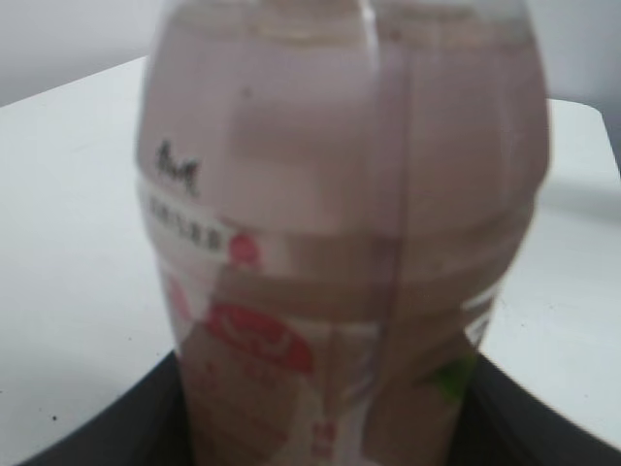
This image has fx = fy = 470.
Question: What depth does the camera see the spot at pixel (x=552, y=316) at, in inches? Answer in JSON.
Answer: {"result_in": 9.1}

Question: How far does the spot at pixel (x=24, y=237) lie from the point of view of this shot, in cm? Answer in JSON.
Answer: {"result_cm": 25.9}

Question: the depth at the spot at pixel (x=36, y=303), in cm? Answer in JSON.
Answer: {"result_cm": 22.4}

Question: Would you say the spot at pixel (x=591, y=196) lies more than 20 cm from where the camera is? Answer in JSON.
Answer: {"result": true}

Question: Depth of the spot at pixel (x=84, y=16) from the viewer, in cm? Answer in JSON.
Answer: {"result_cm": 46.2}

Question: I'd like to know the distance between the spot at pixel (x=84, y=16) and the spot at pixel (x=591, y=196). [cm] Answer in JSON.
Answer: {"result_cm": 46.3}

